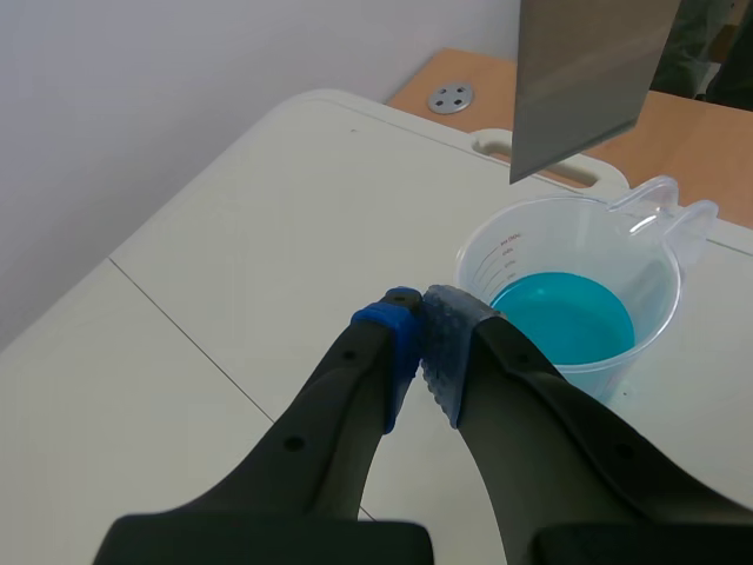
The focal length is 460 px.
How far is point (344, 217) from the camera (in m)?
0.370
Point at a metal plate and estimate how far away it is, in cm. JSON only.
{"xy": [453, 97], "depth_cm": 76.8}
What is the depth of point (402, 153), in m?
0.391
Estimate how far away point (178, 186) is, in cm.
58.5
